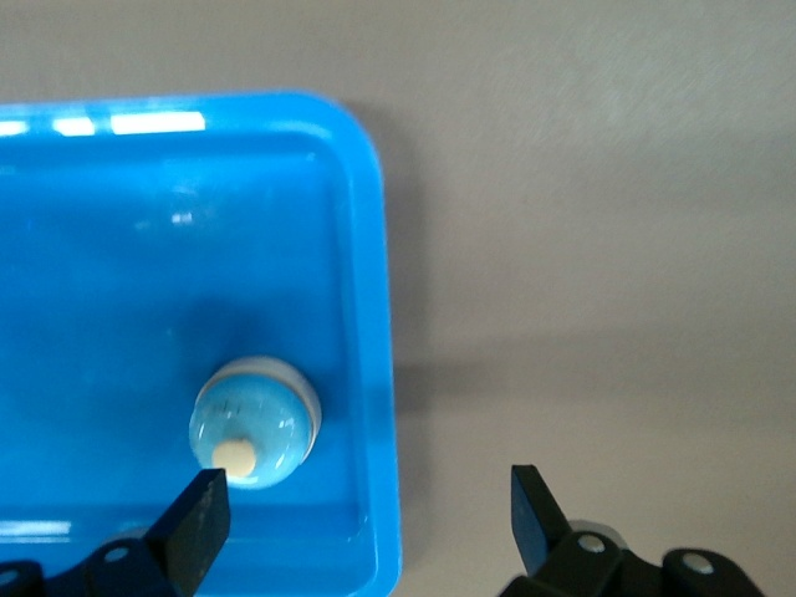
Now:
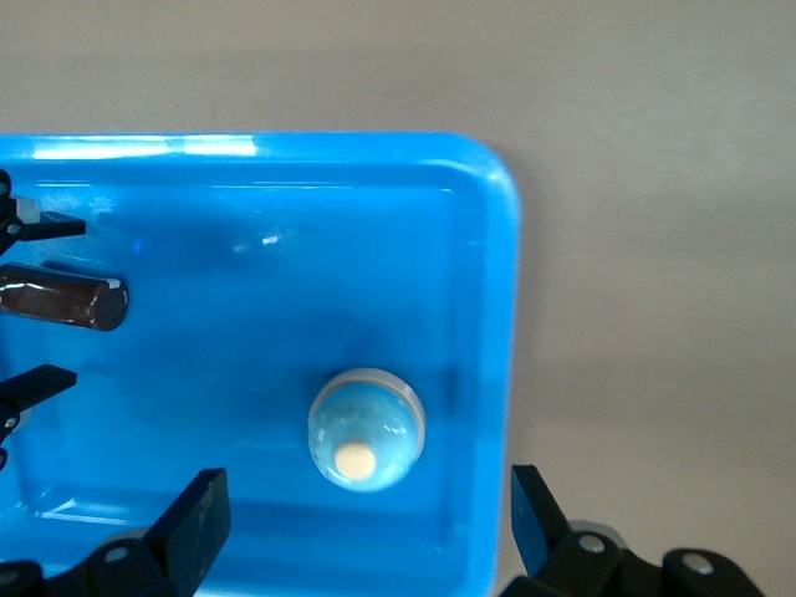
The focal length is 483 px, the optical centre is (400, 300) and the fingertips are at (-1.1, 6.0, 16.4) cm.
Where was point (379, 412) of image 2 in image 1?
[261, 405]
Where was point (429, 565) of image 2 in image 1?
[339, 557]
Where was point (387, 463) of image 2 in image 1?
[275, 457]
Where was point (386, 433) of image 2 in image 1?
[268, 426]
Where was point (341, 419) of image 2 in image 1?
[219, 416]
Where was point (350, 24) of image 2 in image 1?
out of view
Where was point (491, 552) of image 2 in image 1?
[394, 542]
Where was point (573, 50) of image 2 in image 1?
out of view
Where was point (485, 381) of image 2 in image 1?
[365, 362]
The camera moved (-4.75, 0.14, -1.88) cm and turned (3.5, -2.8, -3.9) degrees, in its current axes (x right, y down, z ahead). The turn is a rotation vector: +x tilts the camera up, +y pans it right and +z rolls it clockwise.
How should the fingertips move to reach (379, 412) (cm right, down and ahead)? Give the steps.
Same point in image 1: (261, 405)
Lens distortion: small
Without the rotation = (261, 405) rotated by (-3.5, 2.8, 3.9) degrees = (277, 426)
Parallax in x = 277 - 379 = -102 px
Pixels from centre = 277 - 400 = -123 px
Depth = (focal length * move right - pixels from centre * move ahead) / parallax = (483 * (-4.75) - (-123) * (-1.88)) / (-102) = (-2294.25 - 231.24) / (-102) = -2525.49 / (-102) = 24.8 cm
Right of the camera = (x - centre x) * depth / focal length = (379 - 400) * 24.8 / 483 = -1.1 cm
Down from the camera = (y - centre y) * depth / focal length = (412 - 300) * 24.8 / 483 = 5.8 cm
From the fingertips = (right, down, depth) - fingertips = (-1.1, 5.8, 24.8) - (-1.1, 6.0, 16.4) = (0.0, -0.2, 8.4) cm
Between the fingers? no
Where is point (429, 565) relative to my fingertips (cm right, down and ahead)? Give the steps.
Same point in image 1: (339, 557)
Lens distortion: small
Without the rotation = (339, 557) rotated by (-3.5, 2.8, 3.9) degrees = (342, 590)
Parallax in x = 342 - 429 = -87 px
Pixels from centre = 342 - 400 = -58 px
Depth = (focal length * move right - pixels from centre * move ahead) / parallax = (483 * (-4.75) - (-58) * (-1.88)) / (-87) = (-2294.25 - 109.04) / (-87) = -2403.29 / (-87) = 27.6 cm
Right of the camera ≈ 1.7 cm
Down from the camera ≈ 15.3 cm
From the fingertips = (right, down, depth) - fingertips = (1.7, 15.3, 27.6) - (-1.1, 6.0, 16.4) = (2.8, 9.3, 11.2) cm
Between the fingers? no
